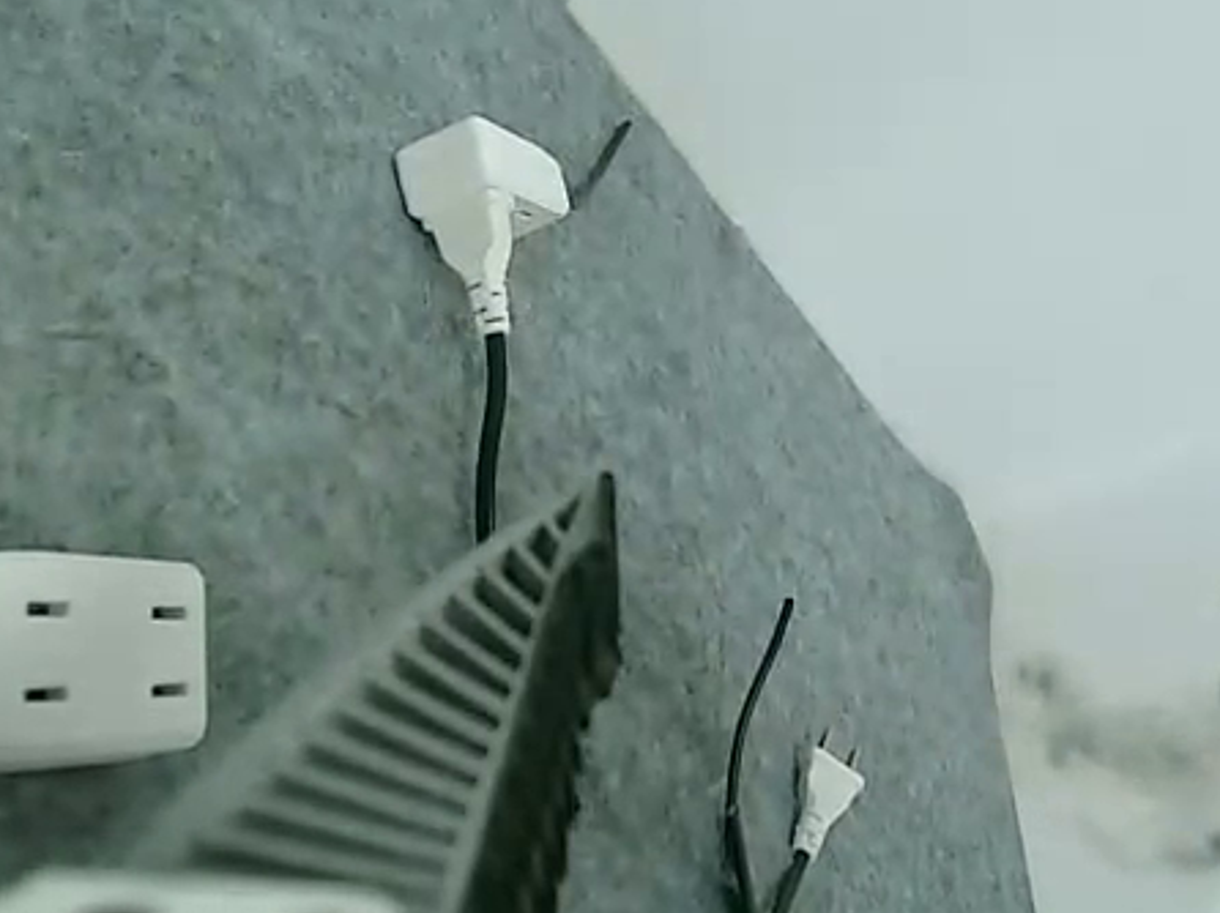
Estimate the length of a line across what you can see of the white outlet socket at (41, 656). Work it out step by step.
Real span ≈ 3.0 cm
Edges: (41, 550), (41, 769)
Span in pixels = 769 - 550 = 219 px
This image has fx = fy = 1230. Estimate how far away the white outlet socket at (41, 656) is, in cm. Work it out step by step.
Distance = focal length * real span / span in pixels = 1230 * 3.0 / 219 = 16.8 cm
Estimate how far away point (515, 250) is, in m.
0.388
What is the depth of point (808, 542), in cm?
53.8
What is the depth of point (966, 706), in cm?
67.7
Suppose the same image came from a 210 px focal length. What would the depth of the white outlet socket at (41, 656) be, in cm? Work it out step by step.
Distance = focal length * real span / span in pixels = 210 * 3.0 / 219 = 2.9 cm
